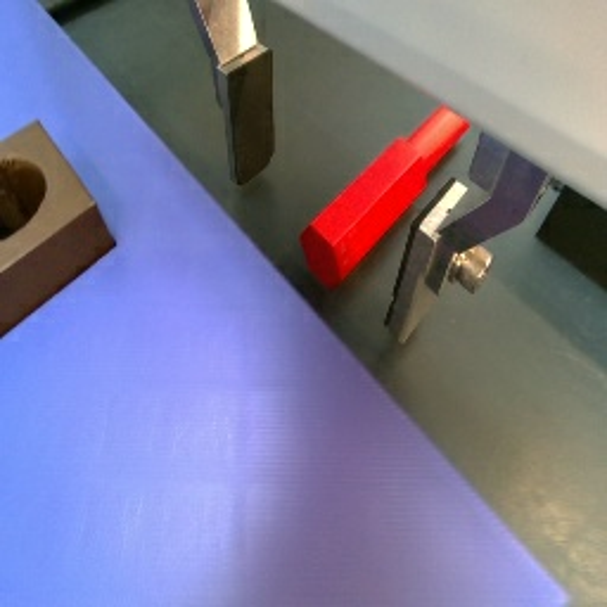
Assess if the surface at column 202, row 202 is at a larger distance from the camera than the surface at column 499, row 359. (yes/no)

no

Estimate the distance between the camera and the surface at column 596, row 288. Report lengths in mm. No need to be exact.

Roughly 150 millimetres from the viewpoint.

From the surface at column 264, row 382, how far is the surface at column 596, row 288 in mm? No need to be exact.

Around 151 millimetres.

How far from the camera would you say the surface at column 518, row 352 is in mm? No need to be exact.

Roughly 137 millimetres from the viewpoint.

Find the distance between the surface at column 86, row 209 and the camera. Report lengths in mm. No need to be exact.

The camera is 79 millimetres from the surface at column 86, row 209.

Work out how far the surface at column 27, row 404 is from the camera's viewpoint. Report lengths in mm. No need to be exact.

Maybe 70 millimetres.

